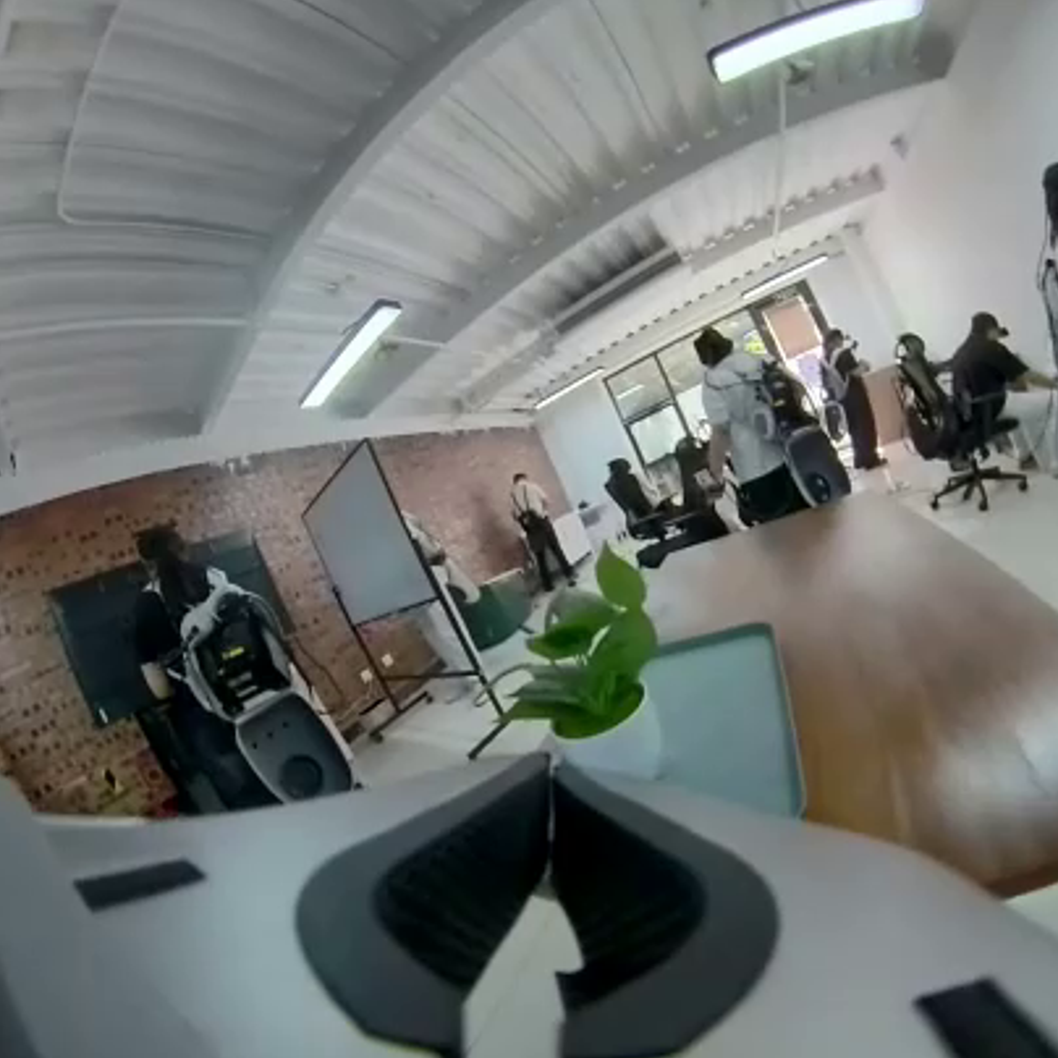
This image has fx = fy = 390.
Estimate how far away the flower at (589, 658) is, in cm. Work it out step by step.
True size ≈ 15.8 cm
Endpoints: (561, 736), (626, 561)
Size in the image = √((626 - 561)² + (736 - 561)²) = 187 px
Depth = focal length · true size / size in the image = 390 · 15.8 / 187 = 33.0 cm
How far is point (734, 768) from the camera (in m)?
0.309
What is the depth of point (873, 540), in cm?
59.1
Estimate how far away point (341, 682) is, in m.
2.927
